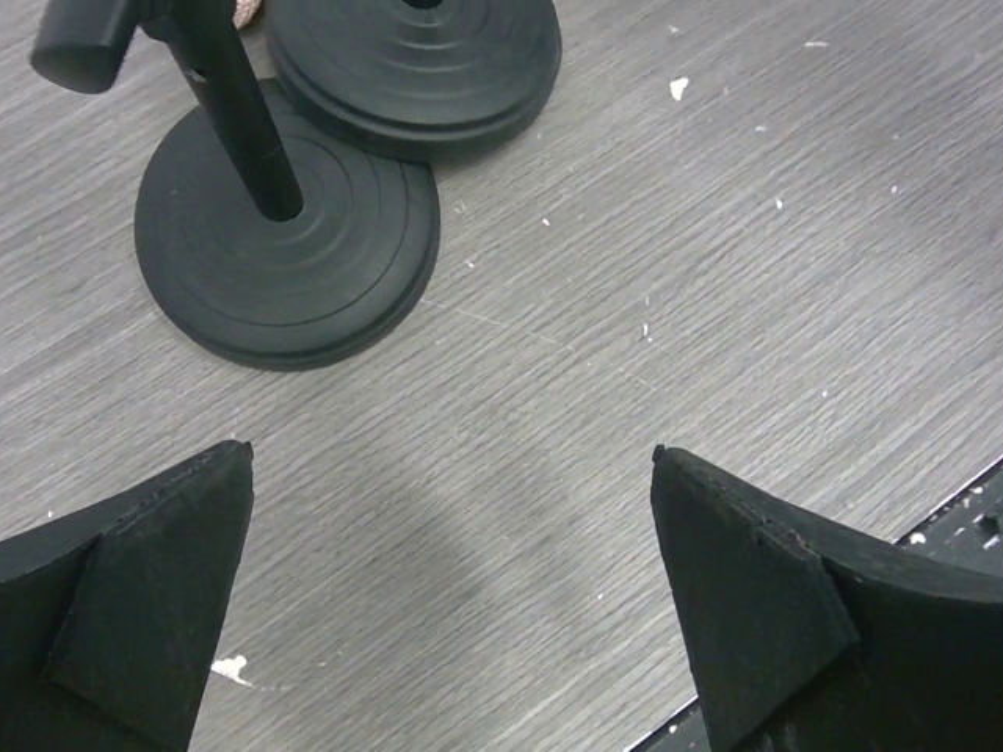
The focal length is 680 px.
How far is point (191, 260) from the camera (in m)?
0.234
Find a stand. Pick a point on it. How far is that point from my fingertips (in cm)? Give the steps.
Where the fingertips would meet: pixel (450, 461), depth ≈ 14.9 cm
Stand: pixel (419, 77), depth ≈ 23.8 cm
Forward = object depth − fingertip depth = 23.8 − 14.9 = 8.9 cm
Right of the fingertips ≈ -1.3 cm
Down from the fingertips ≈ -12.5 cm
Total distance = √(forward² + right² + down²) = √(8.9² + (-1.3)² + (-12.5)²) = 15.4 cm
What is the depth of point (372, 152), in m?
0.245
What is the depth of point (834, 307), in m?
0.263
